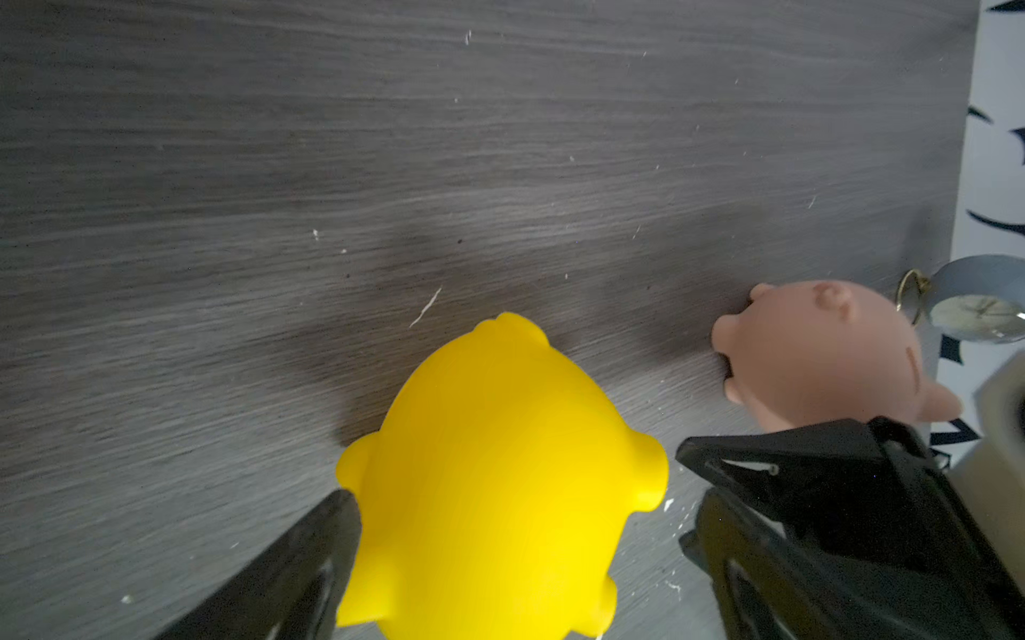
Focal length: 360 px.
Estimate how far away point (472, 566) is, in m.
0.10
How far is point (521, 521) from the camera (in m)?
0.10
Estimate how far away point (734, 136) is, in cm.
26.2
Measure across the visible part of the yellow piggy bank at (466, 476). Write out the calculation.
Real size ≈ 11.8 cm
Opposite edges: (337, 476), (667, 476)
Apparent size = 667 − 337 = 330 px
